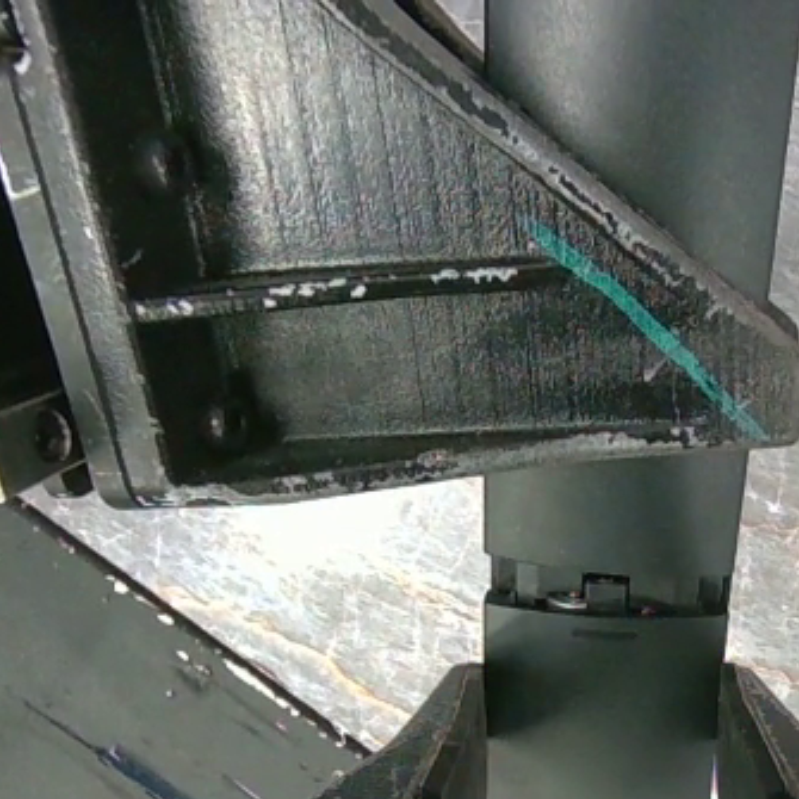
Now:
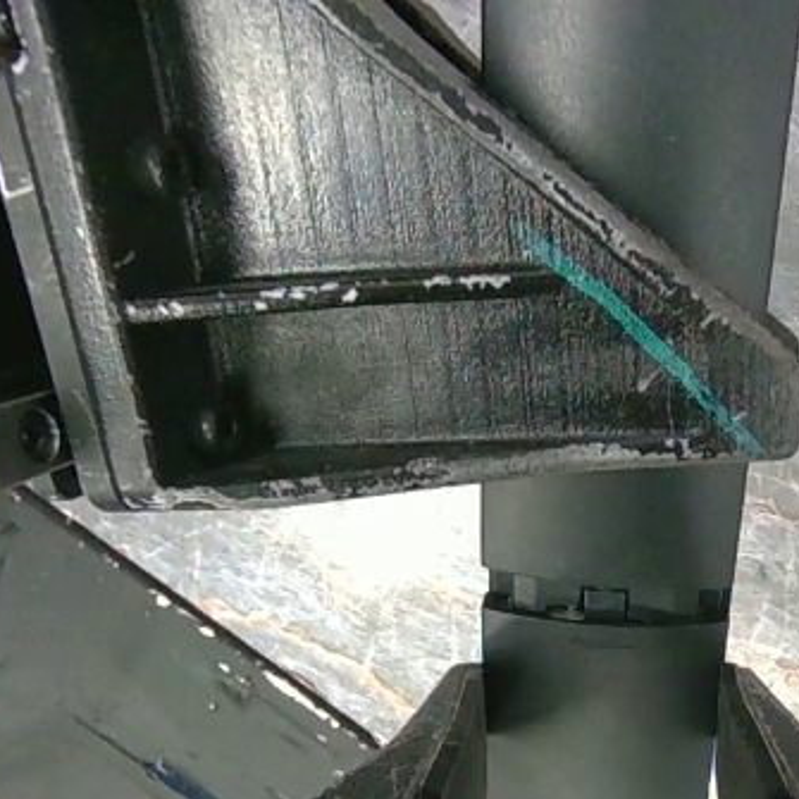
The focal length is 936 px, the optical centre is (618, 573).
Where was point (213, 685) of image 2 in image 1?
[171, 673]
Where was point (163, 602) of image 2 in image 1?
[121, 588]
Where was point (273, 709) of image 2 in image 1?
[231, 697]
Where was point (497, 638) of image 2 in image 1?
[499, 635]
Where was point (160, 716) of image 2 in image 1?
[115, 703]
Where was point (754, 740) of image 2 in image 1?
on the gripper
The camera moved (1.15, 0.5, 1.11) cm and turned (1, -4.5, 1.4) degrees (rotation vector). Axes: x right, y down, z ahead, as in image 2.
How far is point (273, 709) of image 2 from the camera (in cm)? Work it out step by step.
Match in image 1: (231, 697)
Lens distortion: small
Corrected for the turn = (231, 697) rotated by (-1, 4.5, -1.4) degrees = (317, 718)
Disparity in x = 317 - 273 = 44 px
Pixels from centre = 317 - 618 = -301 px
Depth = (focal length · move right - pixels from centre · move ahead) / disparity = (936 · 1.15 - (-301) · 1.11) / 44 = (1076.4 - (-334.11)) / 44 = 1410.51 / 44 = 32.1 cm
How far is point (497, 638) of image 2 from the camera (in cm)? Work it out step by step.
Match in image 1: (499, 635)
Lens distortion: small
Corrected for the turn = (499, 635) rotated by (-1, 4.5, -1.4) degrees = (575, 653)
Disparity in x = 575 - 497 = 78 px
Pixels from centre = 575 - 618 = -43 px
Depth = (focal length · move right - pixels from centre · move ahead) / disparity = (936 · 1.15 - (-43) · 1.11) / 78 = (1076.4 - (-47.73)) / 78 = 1124.13 / 78 = 14.4 cm
